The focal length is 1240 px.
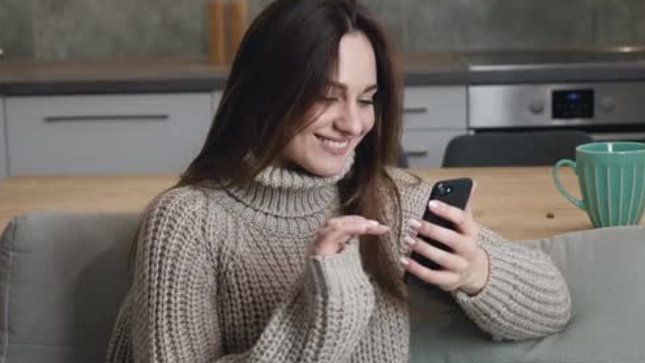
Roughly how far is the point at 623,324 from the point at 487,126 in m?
2.11

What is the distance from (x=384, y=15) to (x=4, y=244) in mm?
2769

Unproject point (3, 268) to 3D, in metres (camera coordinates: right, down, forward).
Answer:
(-0.48, 0.13, 1.85)

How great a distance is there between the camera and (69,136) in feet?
12.7

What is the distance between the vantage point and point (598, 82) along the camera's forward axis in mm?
3862

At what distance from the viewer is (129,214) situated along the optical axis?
1882 mm

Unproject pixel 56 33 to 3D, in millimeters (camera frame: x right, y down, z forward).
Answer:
(-953, -531, 4435)

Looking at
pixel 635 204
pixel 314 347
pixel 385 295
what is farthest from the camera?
pixel 635 204

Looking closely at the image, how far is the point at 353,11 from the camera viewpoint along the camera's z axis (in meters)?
1.60

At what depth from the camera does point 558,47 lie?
447 cm

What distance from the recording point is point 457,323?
179 centimetres

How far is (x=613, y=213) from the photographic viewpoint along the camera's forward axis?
2.06 metres

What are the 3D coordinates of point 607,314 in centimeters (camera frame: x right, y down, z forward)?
(41, 19, 179)

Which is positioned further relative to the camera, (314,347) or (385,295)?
(385,295)

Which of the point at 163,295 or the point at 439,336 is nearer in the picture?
the point at 163,295

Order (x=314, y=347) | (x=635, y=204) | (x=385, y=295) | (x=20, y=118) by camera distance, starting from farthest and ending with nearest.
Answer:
(x=20, y=118) > (x=635, y=204) > (x=385, y=295) > (x=314, y=347)

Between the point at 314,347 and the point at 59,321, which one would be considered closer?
the point at 314,347

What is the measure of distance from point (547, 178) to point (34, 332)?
3.93ft

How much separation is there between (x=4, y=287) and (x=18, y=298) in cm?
3

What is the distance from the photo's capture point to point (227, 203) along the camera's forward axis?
64.4 inches

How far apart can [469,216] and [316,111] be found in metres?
0.23

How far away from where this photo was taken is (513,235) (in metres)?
2.11

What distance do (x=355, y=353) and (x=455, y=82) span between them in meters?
2.30
